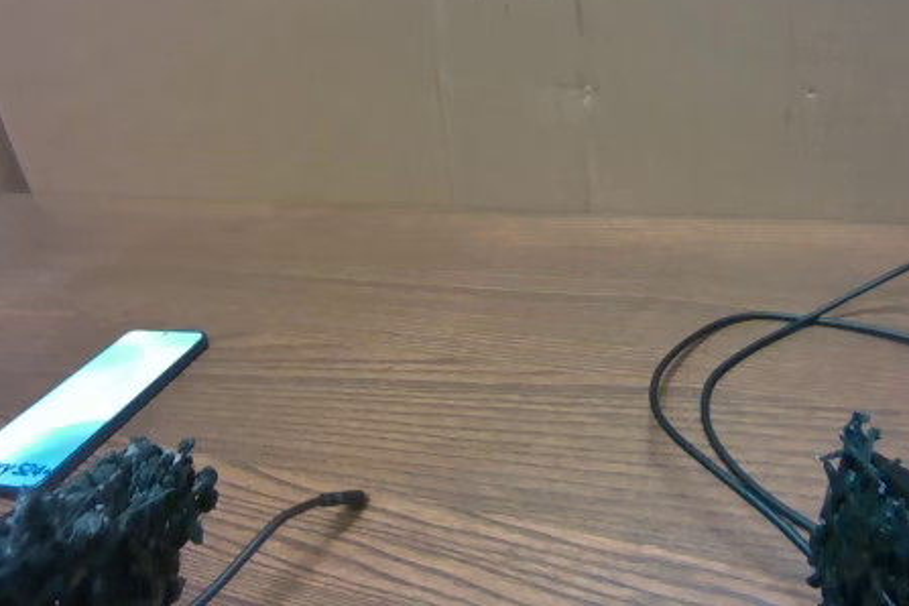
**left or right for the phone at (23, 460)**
left

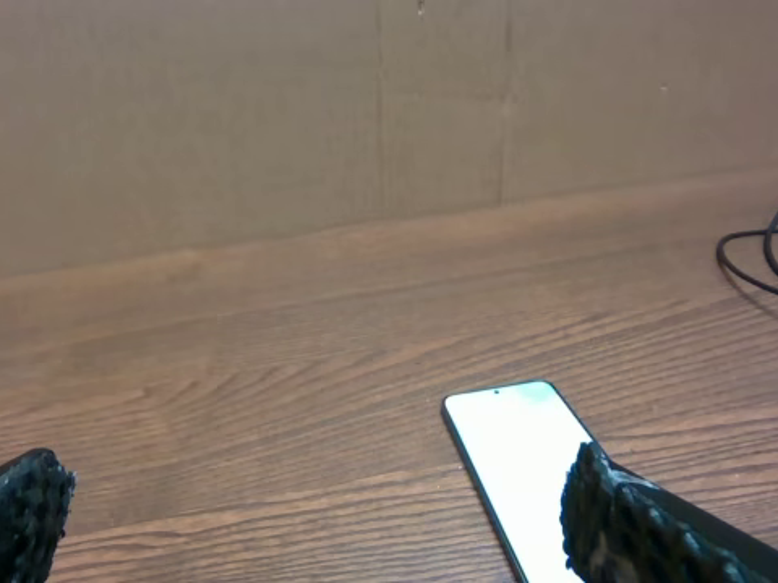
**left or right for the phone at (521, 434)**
right

